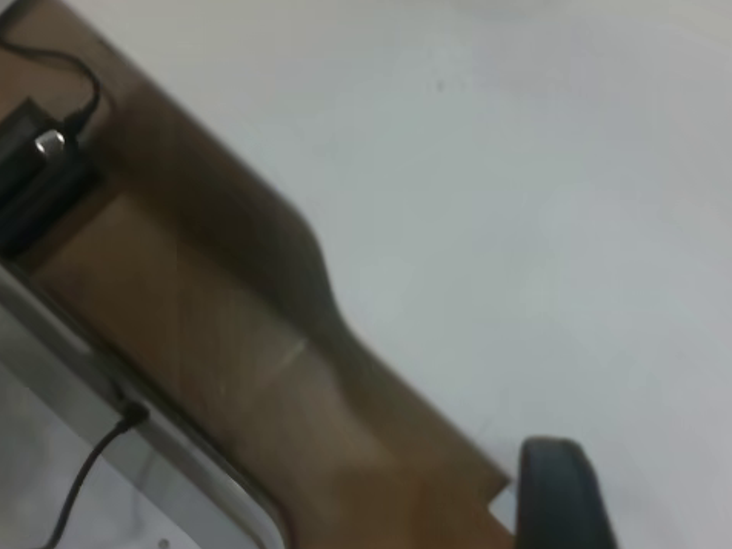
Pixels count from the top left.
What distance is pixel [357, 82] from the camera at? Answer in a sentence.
Pixel [357, 82] lies at roughly 0.408 meters from the camera.

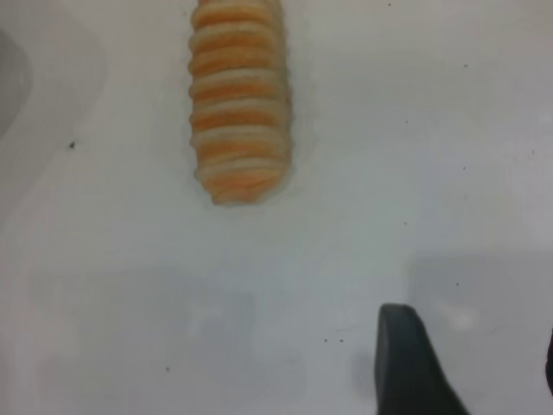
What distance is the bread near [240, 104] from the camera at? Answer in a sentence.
The bread near [240, 104] lies at roughly 0.316 meters from the camera.

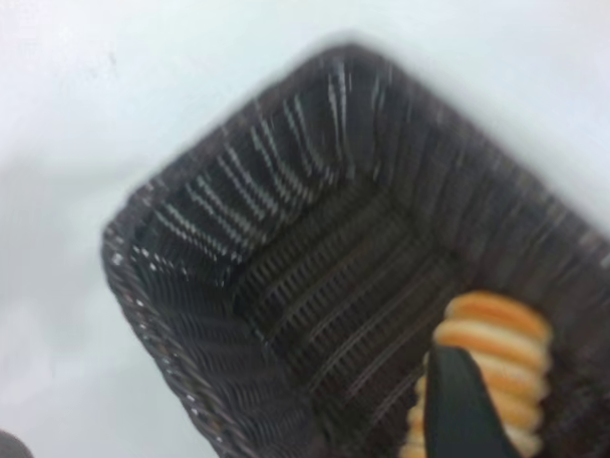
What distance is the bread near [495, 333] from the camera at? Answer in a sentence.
The bread near [495, 333] lies at roughly 0.332 meters from the camera.

